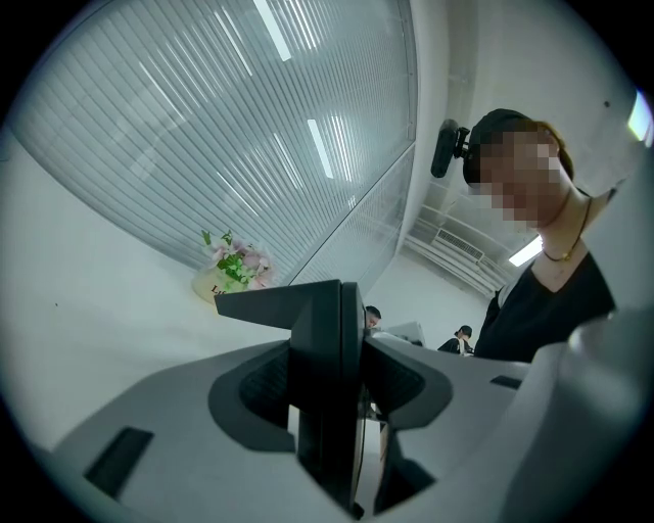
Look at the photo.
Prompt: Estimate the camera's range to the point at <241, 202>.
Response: I'd estimate 0.404 m.

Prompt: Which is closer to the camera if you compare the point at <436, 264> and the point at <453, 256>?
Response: The point at <453, 256> is nearer the lens.

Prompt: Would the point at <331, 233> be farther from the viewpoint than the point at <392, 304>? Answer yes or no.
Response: No.

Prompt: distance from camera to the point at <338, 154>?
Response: The depth is 0.572 m.

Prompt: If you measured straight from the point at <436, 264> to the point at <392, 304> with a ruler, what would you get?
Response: roughly 1.333 m

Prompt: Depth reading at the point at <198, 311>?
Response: Close to 0.242 m.

